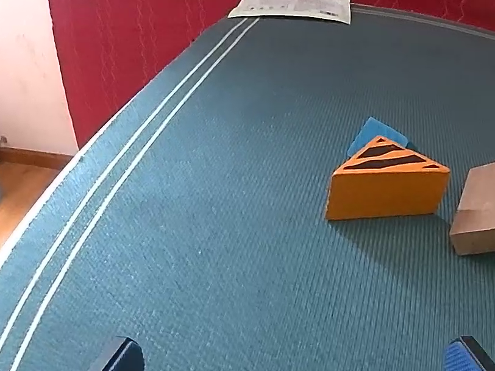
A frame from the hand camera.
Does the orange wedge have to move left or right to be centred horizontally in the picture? left
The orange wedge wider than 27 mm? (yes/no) yes
